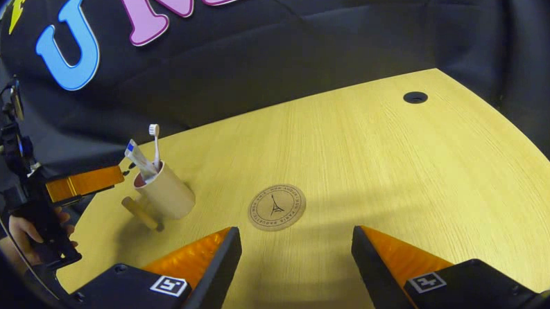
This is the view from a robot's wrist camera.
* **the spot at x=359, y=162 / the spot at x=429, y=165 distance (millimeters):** 112
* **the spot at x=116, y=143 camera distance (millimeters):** 751
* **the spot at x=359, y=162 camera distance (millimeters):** 334
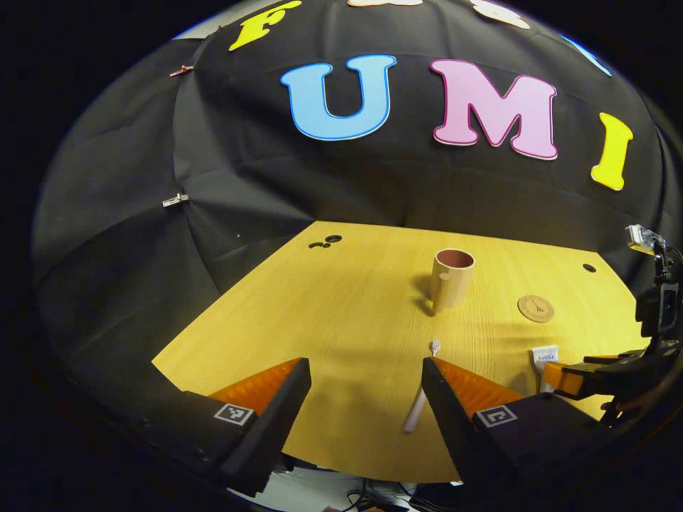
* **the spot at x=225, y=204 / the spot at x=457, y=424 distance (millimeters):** 834
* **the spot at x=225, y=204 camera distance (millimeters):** 701
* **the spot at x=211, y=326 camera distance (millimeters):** 399
